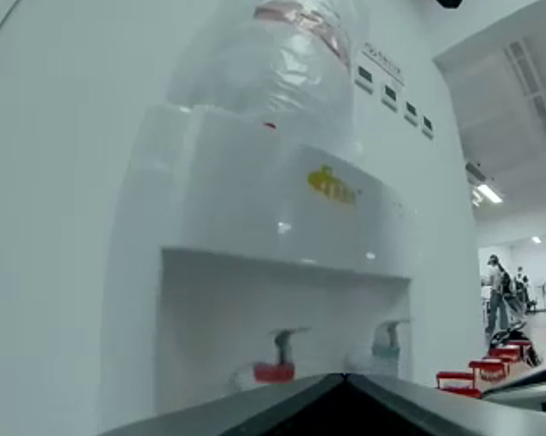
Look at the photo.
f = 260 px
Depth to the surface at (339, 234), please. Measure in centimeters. 21.5 centimeters
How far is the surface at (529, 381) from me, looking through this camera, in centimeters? 13.1 centimeters
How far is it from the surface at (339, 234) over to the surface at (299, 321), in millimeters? 82 millimeters
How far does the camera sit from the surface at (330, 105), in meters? 0.328 meters
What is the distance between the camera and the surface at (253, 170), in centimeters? 19.3 centimeters
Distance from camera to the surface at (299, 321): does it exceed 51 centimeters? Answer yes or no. No
